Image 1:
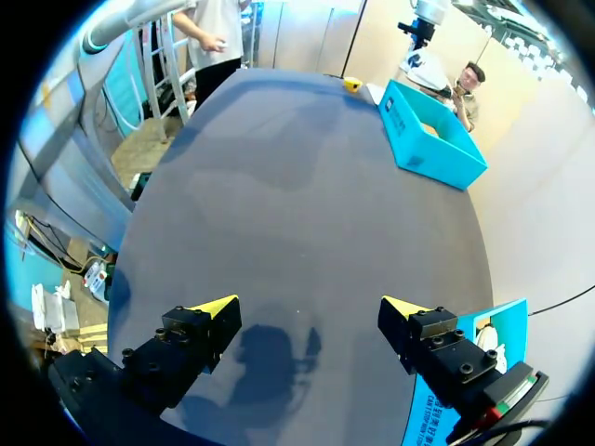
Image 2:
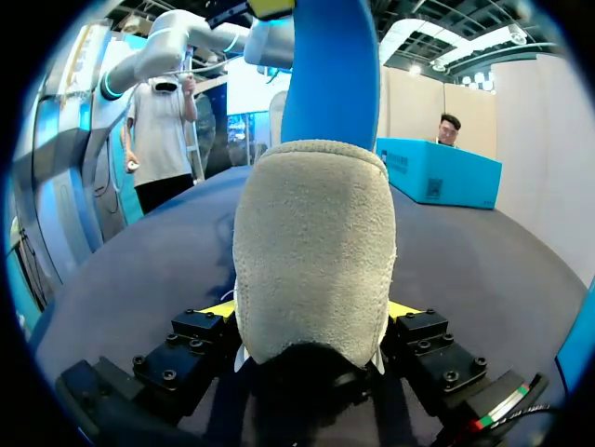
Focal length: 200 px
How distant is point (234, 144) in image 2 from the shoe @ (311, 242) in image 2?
Going straight from the shoe @ (311, 242) in image 2 to point (234, 144) in image 2 covers 233.8 centimetres.

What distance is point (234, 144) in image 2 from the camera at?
In camera coordinates, point (234, 144) in image 2 has a depth of 199.4 centimetres.

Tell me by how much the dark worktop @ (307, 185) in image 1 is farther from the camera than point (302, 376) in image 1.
Depth-wise, the dark worktop @ (307, 185) in image 1 exceeds point (302, 376) in image 1 by 15.8 centimetres.

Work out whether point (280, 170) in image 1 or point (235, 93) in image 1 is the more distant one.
From the camera's viewpoint, the farther of point (280, 170) in image 1 and point (235, 93) in image 1 is point (235, 93) in image 1.

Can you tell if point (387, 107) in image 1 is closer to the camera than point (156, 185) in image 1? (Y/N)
N

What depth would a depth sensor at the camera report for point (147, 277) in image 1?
The z-distance from the camera to point (147, 277) in image 1 is 26.7 centimetres.

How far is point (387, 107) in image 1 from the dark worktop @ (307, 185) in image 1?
A string stretched from point (387, 107) in image 1 to the dark worktop @ (307, 185) in image 1 would measure 46.5 centimetres.

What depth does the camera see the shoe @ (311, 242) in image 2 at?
The shoe @ (311, 242) in image 2 is at a depth of 5.7 centimetres.

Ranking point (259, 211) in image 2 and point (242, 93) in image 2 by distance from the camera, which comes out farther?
Looking at point (259, 211) in image 2 and point (242, 93) in image 2, the one further back is point (242, 93) in image 2.

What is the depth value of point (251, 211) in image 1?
From where the picture was taken, point (251, 211) in image 1 is about 36.3 centimetres away.

